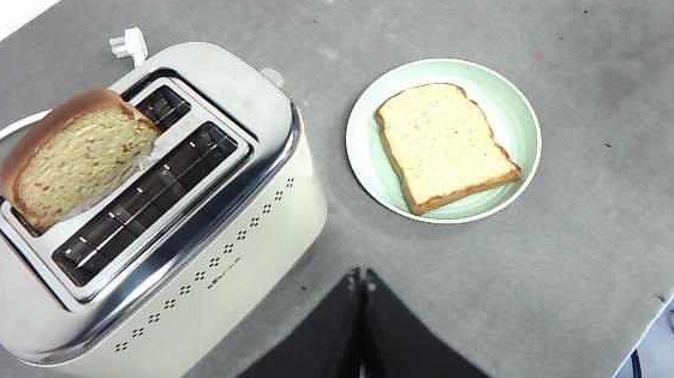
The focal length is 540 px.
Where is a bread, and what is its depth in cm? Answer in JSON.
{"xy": [446, 157], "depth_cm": 56.9}
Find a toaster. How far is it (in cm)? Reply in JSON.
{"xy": [118, 297], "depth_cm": 34.7}
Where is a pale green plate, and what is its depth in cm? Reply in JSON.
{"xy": [511, 115], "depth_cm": 59.6}
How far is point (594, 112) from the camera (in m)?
0.591
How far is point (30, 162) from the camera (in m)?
0.352
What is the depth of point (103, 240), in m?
0.383
